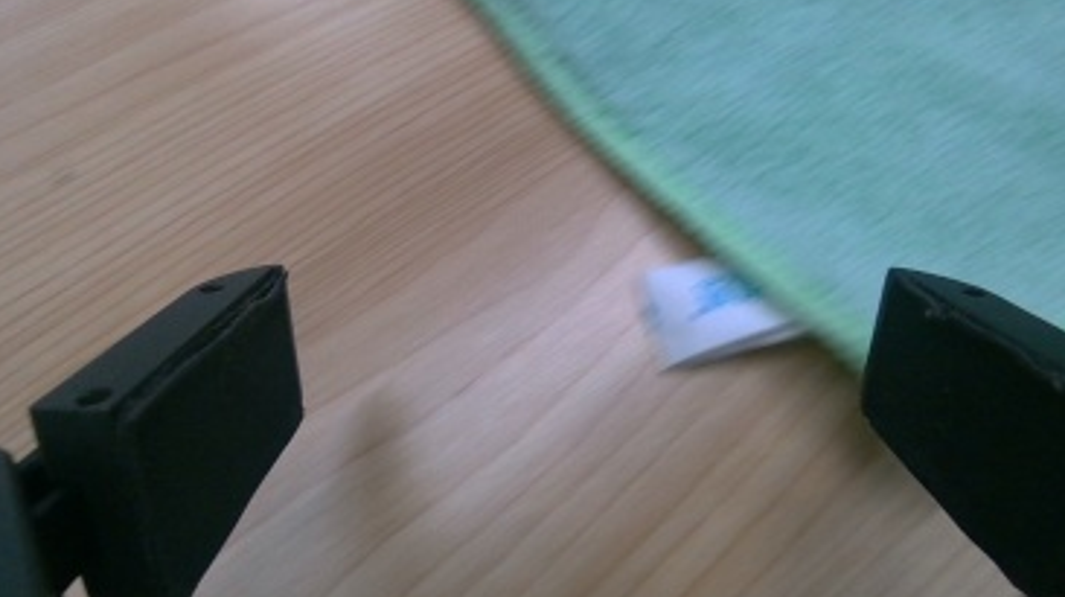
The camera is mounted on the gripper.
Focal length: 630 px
Input: Suppose a robot drags the green microfibre cloth located at 874,112 a little to the left. Relative to the image, is that away from the centre or toward the centre? Format: JSON
Output: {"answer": "toward the centre"}
Input: To retreat from the green microfibre cloth located at 874,112, should a gripper at the image's centre head left or right in the picture? Format: JSON
Output: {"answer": "left"}
Input: If this photo were printed on thin paper and viewed from the printed side, on which side would the small white tag located at 714,321 be: left or right? Format: JSON
Output: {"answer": "right"}
